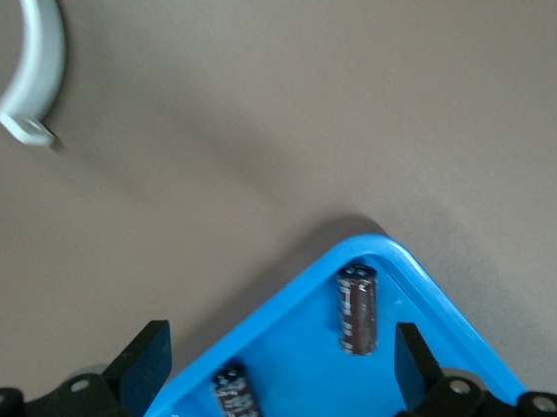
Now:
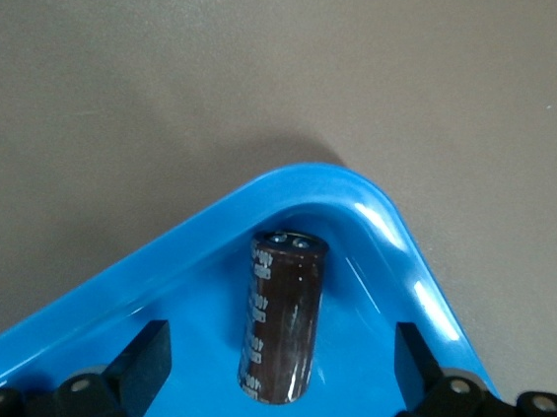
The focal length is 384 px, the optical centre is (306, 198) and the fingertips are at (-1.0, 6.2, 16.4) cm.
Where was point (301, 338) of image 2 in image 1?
[369, 321]
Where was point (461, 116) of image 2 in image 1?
[442, 190]
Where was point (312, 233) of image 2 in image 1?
[366, 264]
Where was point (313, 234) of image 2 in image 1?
[367, 265]
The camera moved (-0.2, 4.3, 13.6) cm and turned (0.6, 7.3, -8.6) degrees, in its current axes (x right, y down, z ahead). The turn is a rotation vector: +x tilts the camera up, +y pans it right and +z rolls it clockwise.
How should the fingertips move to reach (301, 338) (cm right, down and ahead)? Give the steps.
Match in image 1: (369, 321)
Lens distortion: small
Without the rotation = (369, 321) rotated by (-0.6, -7.3, 8.6) degrees = (301, 329)
Parallax in y = 329 − 338 = -9 px, too small to triangulate
Estimated depth ≈ 13.7 cm
Right of the camera = (x − centre x) × depth / focal length = (301 − 306) × 13.7 / 384 = -0.2 cm
Down from the camera = (y − centre y) × depth / focal length = (338 − 198) × 13.7 / 384 = 5.0 cm
Offset = (right, down, depth) − fingertips = (-0.2, 5.0, 13.7) − (-1.0, 6.2, 16.4) = (0.8, -1.2, -2.7) cm
Between the fingers? maybe
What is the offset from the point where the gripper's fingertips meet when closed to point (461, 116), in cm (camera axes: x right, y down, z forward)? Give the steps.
Match in image 1: (442, 190)
Lens distortion: small
Without the rotation = (442, 190) rotated by (-0.6, -7.3, 8.6) degrees = (389, 210)
Parallax in y = 210 − 116 = 94 px
Pixels from centre = 210 − 198 = 12 px
Depth = (focal length × move down − pixels from centre × move ahead) / parallax = (384 × 4.3 − 12 × 13.6) / 94 = (1651.2 − 163.2) / 94 = 1488 / 94 = 15.8 cm
Right of the camera = (x − centre x) × depth / focal length = (461 − 306) × 15.8 / 384 = 6.4 cm
Down from the camera = (y − centre y) × depth / focal length = (116 − 198) × 15.8 / 384 = -3.4 cm
Offset = (right, down, depth) − fingertips = (6.4, -3.4, 15.8) − (-1.0, 6.2, 16.4) = (7.4, -9.6, -0.6) cm
Between the fingers? no
